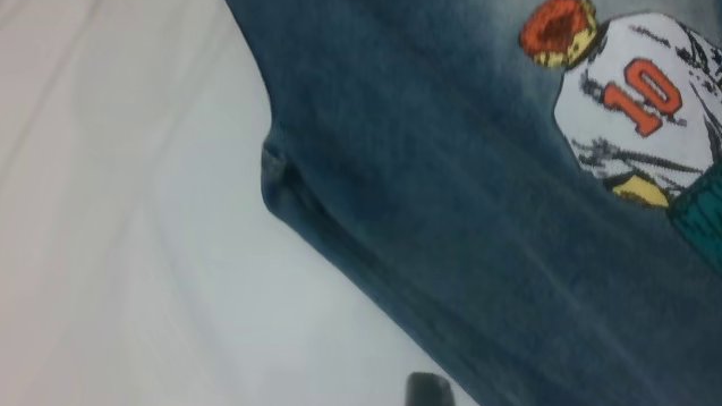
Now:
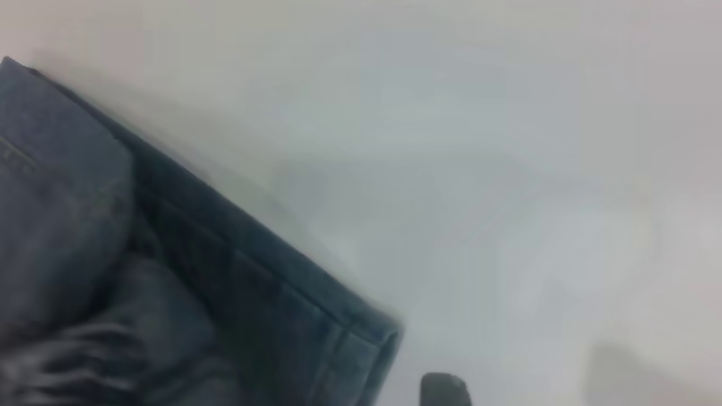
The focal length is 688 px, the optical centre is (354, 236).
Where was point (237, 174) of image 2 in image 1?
out of view
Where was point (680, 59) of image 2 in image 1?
out of view
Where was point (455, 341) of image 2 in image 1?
out of view
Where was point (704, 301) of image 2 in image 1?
out of view
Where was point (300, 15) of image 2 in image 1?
out of view
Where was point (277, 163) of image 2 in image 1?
out of view
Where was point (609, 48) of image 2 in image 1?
out of view
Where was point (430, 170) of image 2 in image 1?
out of view
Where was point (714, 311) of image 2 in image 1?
out of view
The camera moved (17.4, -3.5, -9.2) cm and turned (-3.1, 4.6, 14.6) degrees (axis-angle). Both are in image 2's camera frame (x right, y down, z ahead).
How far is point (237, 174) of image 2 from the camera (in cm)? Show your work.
In image 1: out of view, so can't triangulate
Depth by eye ~ 31.2 cm
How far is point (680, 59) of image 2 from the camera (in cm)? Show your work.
In image 1: out of view, so can't triangulate
Depth by eye ~ 23.5 cm
